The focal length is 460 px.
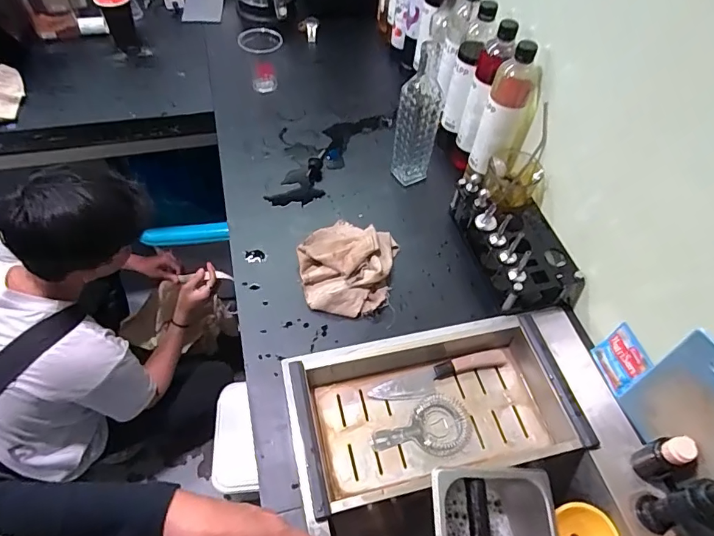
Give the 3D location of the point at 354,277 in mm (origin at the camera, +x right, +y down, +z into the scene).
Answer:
(-3, 15, 715)

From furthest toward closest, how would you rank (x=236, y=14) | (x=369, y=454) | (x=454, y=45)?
(x=236, y=14)
(x=454, y=45)
(x=369, y=454)

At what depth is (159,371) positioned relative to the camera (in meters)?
1.246

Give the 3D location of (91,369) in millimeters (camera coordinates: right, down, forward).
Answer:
(-533, 203, 922)

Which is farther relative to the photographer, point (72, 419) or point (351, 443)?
point (72, 419)

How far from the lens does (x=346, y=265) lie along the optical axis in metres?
0.724

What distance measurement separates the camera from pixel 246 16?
3.954 ft

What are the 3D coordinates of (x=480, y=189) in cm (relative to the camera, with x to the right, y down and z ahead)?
(20.2, -12.8, 75.5)

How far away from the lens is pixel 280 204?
0.857 metres

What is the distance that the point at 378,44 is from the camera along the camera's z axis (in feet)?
4.091

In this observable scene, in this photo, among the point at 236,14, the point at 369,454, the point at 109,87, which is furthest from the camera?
the point at 236,14

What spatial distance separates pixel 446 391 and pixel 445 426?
0.177 ft

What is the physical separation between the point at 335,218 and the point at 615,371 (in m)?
0.503

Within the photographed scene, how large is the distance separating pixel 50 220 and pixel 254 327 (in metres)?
0.393

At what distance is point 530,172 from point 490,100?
0.448ft

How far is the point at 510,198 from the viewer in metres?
0.789

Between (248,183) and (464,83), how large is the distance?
441 millimetres

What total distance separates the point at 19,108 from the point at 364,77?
0.789 m

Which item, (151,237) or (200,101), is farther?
(151,237)

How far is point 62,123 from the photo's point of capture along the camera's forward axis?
35.95 inches

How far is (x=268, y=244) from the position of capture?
79.9 centimetres

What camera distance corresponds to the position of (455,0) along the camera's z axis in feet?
2.914

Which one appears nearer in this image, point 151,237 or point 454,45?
point 454,45
